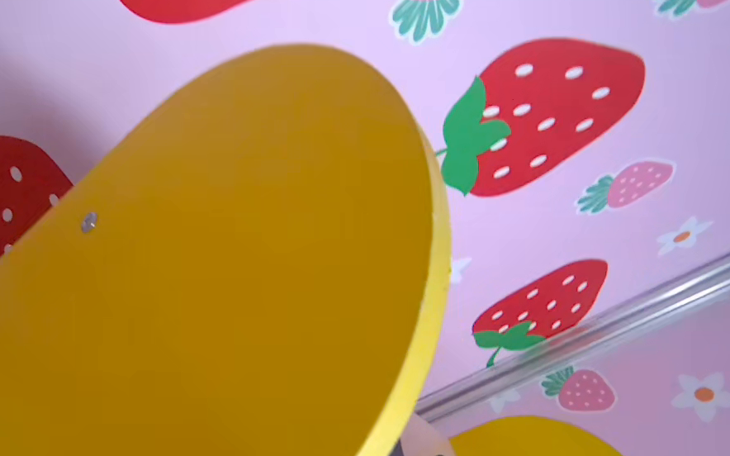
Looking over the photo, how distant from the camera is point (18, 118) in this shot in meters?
0.425

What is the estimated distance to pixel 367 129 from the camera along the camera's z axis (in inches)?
7.06

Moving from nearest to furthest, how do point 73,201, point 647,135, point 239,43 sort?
point 73,201, point 239,43, point 647,135

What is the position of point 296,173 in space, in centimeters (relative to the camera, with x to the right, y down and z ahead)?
(-2.3, -1.6, 18.5)

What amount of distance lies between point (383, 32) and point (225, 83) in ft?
0.995

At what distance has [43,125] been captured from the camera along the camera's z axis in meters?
0.437

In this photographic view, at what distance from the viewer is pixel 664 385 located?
0.884 meters

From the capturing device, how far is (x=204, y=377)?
0.162 m

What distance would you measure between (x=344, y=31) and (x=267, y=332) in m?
0.382

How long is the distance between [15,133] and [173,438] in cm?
39.4

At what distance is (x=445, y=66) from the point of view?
0.559 metres

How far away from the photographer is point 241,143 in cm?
20.7

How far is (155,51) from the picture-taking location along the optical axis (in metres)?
0.441

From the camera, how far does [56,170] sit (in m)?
0.468

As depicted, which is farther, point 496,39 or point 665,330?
point 665,330

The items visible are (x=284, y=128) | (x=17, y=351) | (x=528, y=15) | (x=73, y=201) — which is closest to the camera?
(x=284, y=128)

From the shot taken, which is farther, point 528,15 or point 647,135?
point 647,135

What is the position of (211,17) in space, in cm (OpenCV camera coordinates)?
(-12.3, -15.5, 44.5)

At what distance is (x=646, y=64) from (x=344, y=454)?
1.942ft

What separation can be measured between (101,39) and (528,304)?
0.663 metres

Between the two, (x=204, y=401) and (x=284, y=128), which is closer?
(x=204, y=401)

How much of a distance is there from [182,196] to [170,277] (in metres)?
0.034

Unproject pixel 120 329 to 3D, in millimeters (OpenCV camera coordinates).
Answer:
(-91, 35, 192)
